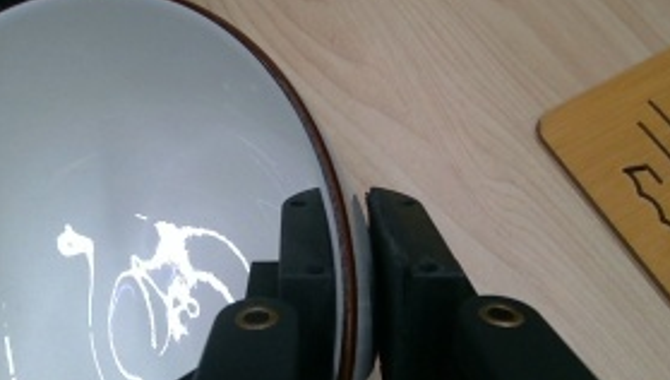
[request] How much distance separates the camera from the surface at (39, 212), in inches? Roughly is fine.
[reply] 7 inches
[request] how far the surface at (315, 61) from the bowl at (39, 256)
(Unit: inches) Roughly is fine.
[reply] 7 inches
[request] Which one's nearer, the surface at (654, 289) or the surface at (44, 220)?
[reply] the surface at (44, 220)
